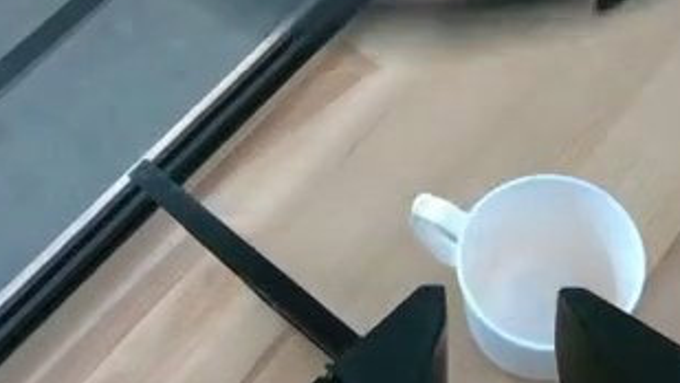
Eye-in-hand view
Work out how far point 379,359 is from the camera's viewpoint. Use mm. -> 79 millimetres
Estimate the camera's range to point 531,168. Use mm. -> 440 millimetres
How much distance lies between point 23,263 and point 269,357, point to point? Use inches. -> 48 inches
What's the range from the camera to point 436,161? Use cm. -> 46 centimetres
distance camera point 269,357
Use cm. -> 47 centimetres
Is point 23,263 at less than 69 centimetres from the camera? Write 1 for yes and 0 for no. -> 0
